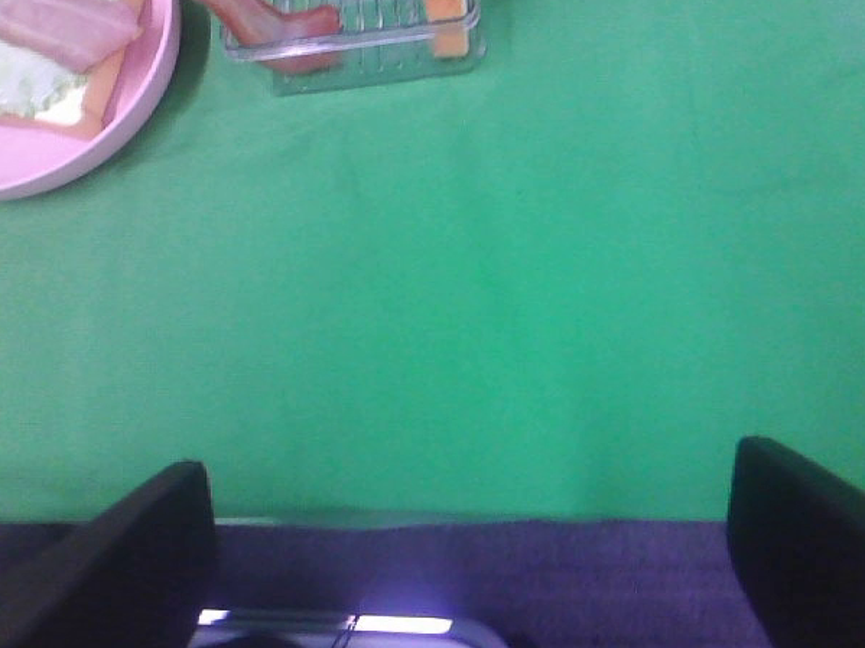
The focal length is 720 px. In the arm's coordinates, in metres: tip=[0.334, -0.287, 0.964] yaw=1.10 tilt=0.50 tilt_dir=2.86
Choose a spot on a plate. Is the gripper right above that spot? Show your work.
Plate: pixel (127, 123)
Where the gripper would land: (504, 452)
Error right in the picture: about -0.201 m
Error up in the picture: about 0.173 m
Picture right, in the arm's axes = (cos(yaw), sin(yaw)) = (cos(1.10), sin(1.10)) = (0.454, 0.891)
Picture up, in the arm's axes = (-sin(yaw), cos(yaw)) = (-0.891, 0.454)
Move = error right * picture right + error up * picture up = -0.201 * (0.454, 0.891) + 0.173 * (-0.891, 0.454) = (-0.245, -0.101) m
Goal = tip + move = (0.334, -0.287) + (-0.245, -0.101) = (0.089, -0.388) m
Distance to move = sqrt((-0.245)^2 + (-0.101)^2) = 0.265 m
Lined up (within 0.02 m)? 0.265 >= 0.02, so no
